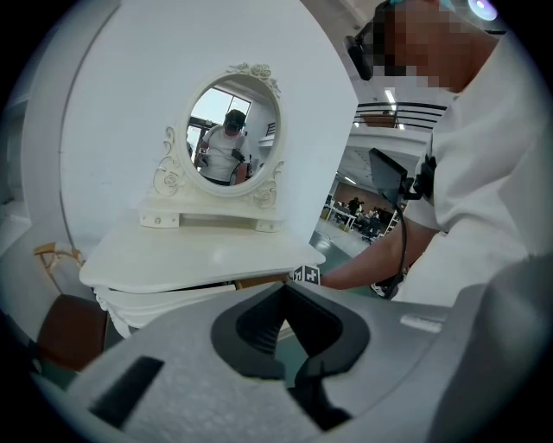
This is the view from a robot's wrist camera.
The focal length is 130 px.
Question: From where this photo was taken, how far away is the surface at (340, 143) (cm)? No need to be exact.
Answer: 115 cm

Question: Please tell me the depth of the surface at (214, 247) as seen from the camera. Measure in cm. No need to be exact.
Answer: 51 cm

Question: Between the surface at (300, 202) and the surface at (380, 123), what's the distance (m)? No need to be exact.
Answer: 3.87 m

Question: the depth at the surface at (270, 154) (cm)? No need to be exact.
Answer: 74 cm

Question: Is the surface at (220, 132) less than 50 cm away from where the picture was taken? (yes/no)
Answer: no

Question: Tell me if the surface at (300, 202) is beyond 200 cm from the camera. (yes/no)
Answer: no

